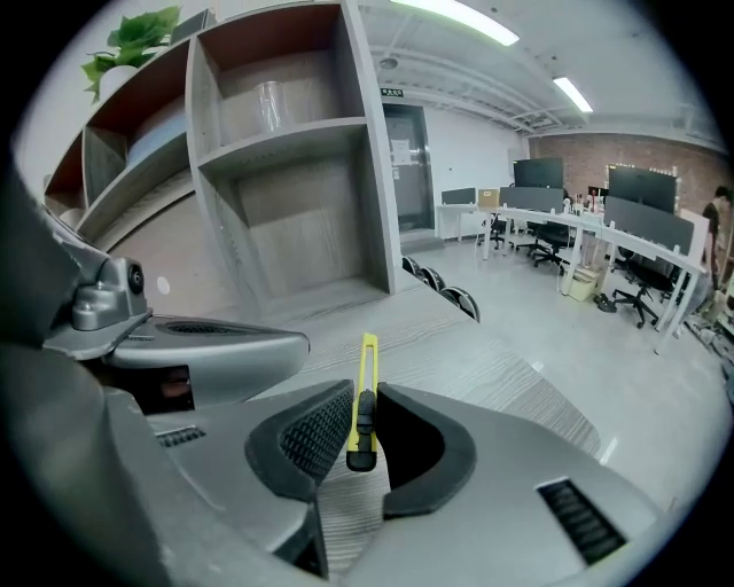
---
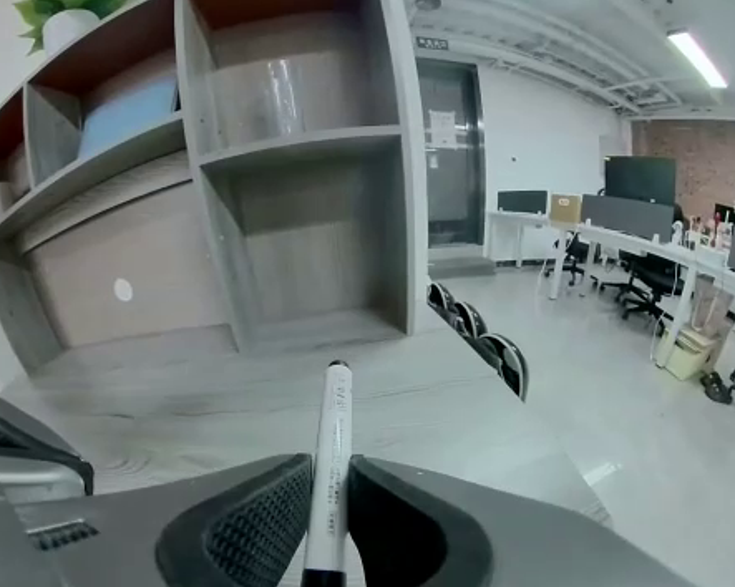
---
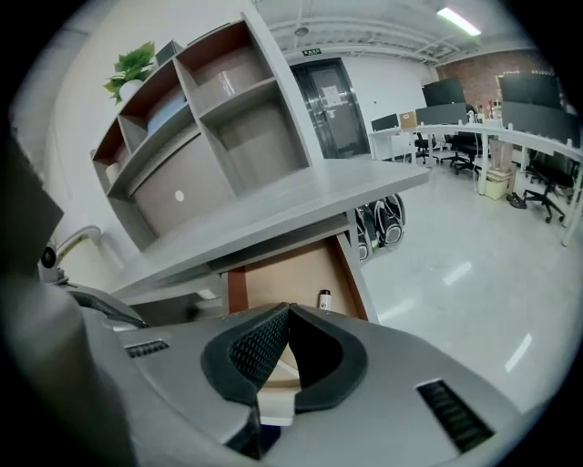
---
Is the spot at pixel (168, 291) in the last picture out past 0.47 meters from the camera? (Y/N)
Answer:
N
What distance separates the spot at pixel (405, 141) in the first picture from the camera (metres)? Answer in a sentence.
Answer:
The photo places the spot at pixel (405, 141) in the first picture at a depth of 2.38 meters.
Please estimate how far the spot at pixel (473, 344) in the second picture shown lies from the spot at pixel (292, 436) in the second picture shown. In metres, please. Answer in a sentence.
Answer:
The spot at pixel (292, 436) in the second picture shown lies at a distance from the spot at pixel (473, 344) in the second picture shown of about 0.87 meters.
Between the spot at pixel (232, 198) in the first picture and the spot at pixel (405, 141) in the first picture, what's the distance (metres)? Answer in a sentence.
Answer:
distance from the spot at pixel (232, 198) in the first picture to the spot at pixel (405, 141) in the first picture is roughly 3.37 meters
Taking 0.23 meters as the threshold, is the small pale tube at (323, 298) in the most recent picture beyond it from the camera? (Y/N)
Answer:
N
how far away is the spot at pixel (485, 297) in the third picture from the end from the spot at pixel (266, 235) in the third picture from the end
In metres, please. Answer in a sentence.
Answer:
The real-world distance between the spot at pixel (266, 235) in the third picture from the end and the spot at pixel (485, 297) in the third picture from the end is approximately 1.74 meters.
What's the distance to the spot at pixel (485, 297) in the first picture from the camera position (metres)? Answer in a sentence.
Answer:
The scene depth at the spot at pixel (485, 297) in the first picture is 1.44 meters.
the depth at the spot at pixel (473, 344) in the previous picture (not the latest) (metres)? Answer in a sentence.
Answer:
The photo places the spot at pixel (473, 344) in the previous picture (not the latest) at a depth of 0.93 meters.
